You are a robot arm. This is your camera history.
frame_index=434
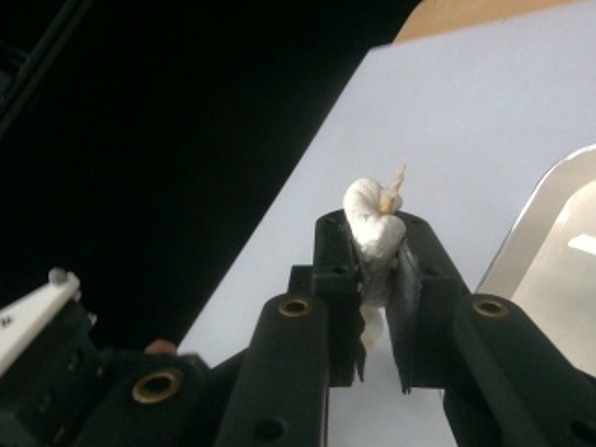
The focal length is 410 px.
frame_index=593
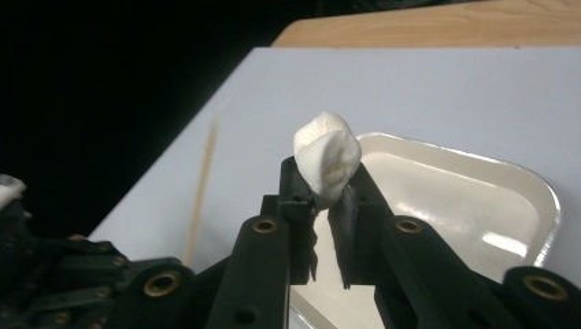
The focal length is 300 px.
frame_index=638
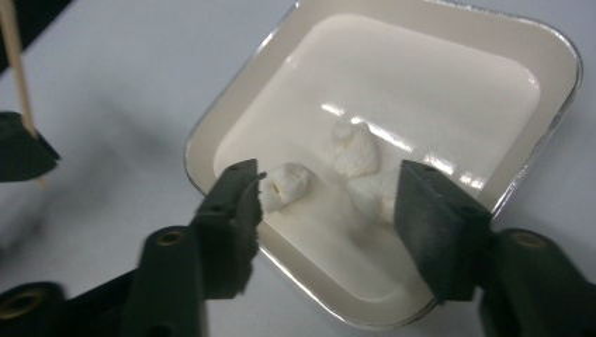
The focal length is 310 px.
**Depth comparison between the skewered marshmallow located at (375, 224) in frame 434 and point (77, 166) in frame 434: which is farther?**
point (77, 166) in frame 434

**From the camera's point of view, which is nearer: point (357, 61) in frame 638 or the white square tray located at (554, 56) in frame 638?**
the white square tray located at (554, 56) in frame 638

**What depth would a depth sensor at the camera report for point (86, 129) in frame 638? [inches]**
approx. 10.0 inches

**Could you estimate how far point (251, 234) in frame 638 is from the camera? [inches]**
approx. 3.5 inches

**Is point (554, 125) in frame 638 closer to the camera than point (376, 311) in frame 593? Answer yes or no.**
yes

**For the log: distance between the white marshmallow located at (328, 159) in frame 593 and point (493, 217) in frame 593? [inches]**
approx. 6.0 inches

